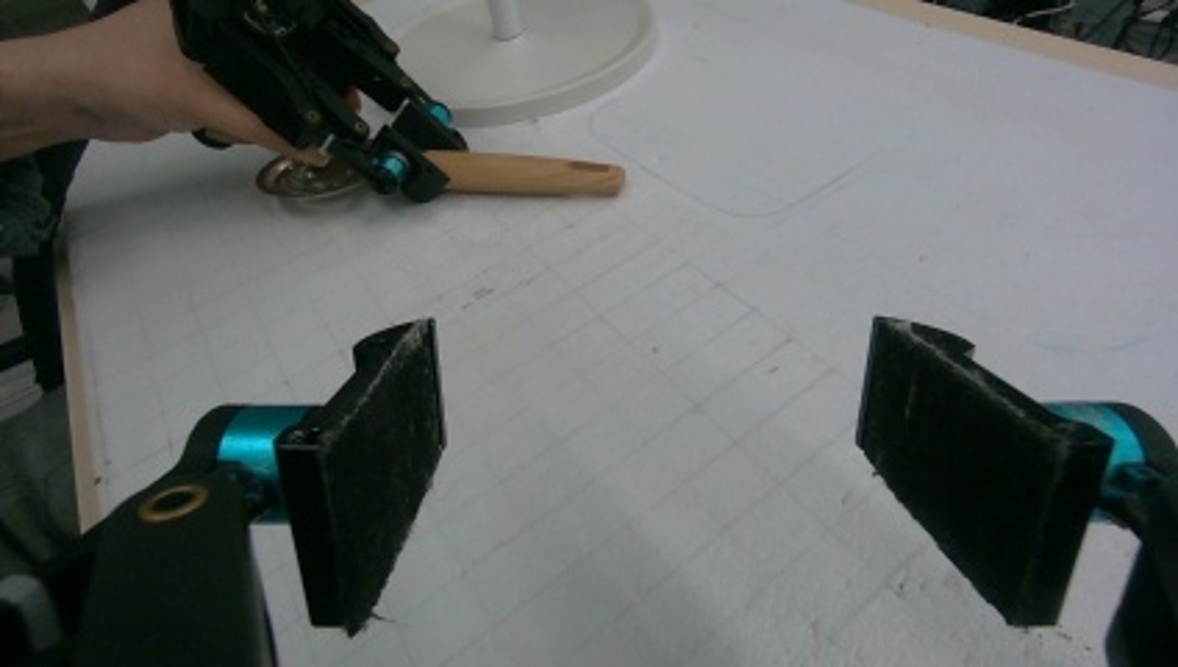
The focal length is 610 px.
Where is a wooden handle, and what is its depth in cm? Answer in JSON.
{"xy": [484, 173], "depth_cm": 30.8}
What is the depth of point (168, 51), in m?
0.276
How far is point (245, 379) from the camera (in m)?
0.252
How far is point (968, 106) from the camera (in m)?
0.318
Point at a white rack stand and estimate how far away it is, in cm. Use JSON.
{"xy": [518, 62], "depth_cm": 39.7}
